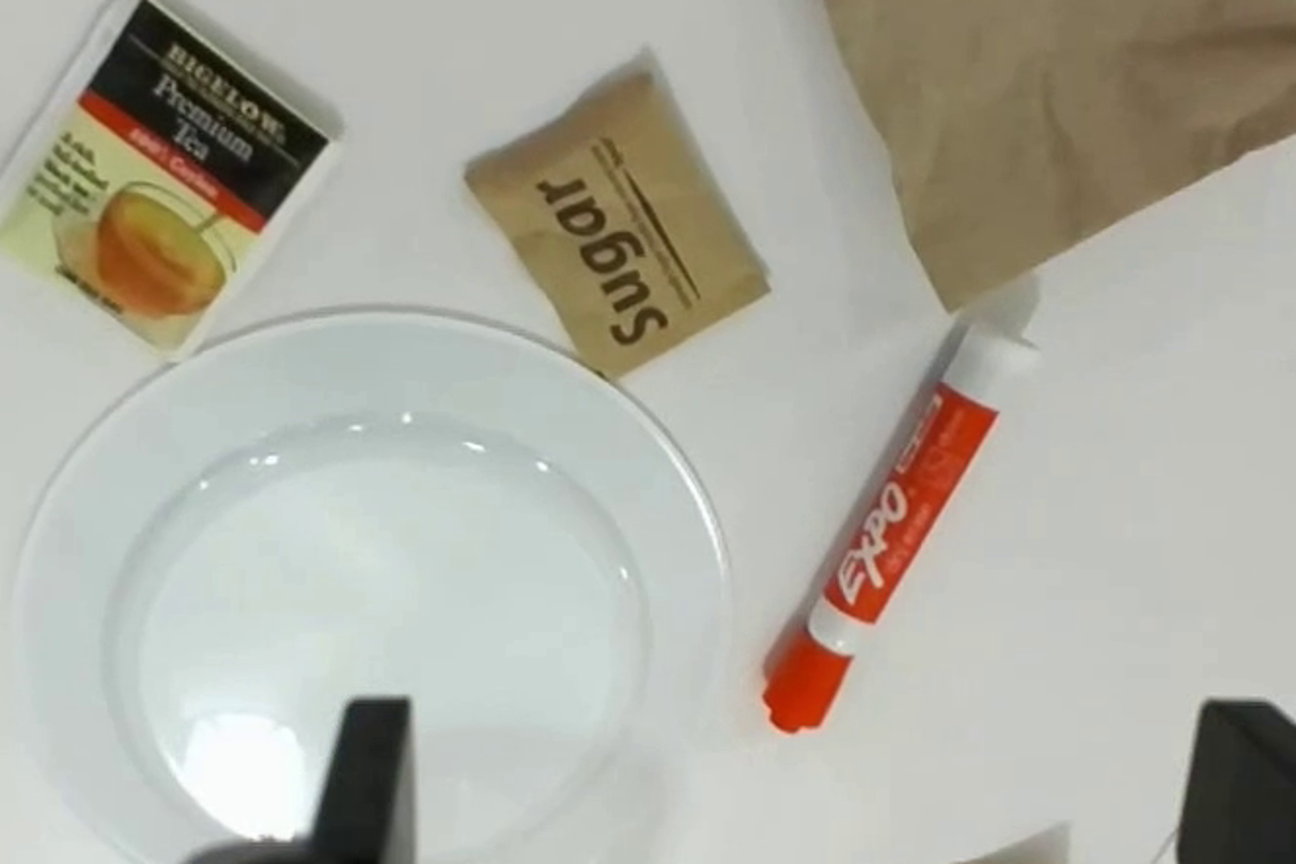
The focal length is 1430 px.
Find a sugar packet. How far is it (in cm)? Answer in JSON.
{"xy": [615, 221], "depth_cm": 32.9}
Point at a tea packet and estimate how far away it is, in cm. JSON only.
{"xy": [159, 170], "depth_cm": 30.9}
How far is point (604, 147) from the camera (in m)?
0.321
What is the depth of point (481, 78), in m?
0.314
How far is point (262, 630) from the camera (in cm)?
36.6
